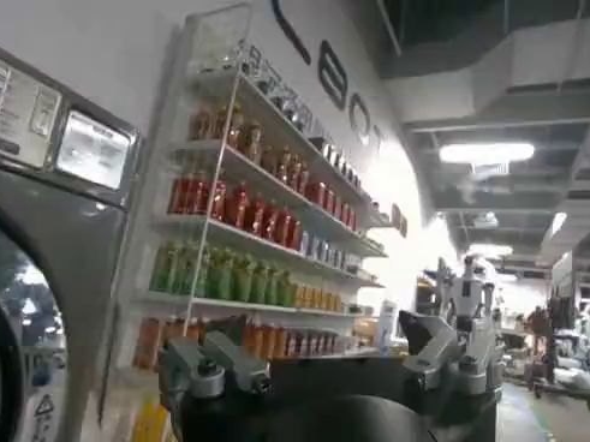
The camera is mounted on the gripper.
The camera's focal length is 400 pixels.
Query: Please tell me the depth of the point at 400,123 as seen from the camera.
Result: 18.2 feet
Query: What depth would a depth sensor at the camera report for the point at 349,213?
Result: 10.3 feet
Query: Can you tell me which is farther away, the point at 115,197 or the point at 549,70?
Result: the point at 549,70
Query: Need depth of the point at 377,107 from the camera.
Result: 15.3 feet
Query: Distance of the point at 464,290 from the lens?
Result: 12.4 feet
Query: If you measured straight from the point at 168,185 to the point at 549,70 with a ruler, what would you get?
Result: 15.1 feet
Query: Is distance camera to the point at 168,185 smaller than 10 feet? Write 1 for yes and 0 for no.
Result: 1
Query: In the actual world, the point at 115,197 is how far from the point at 464,290?
Result: 12.4 feet
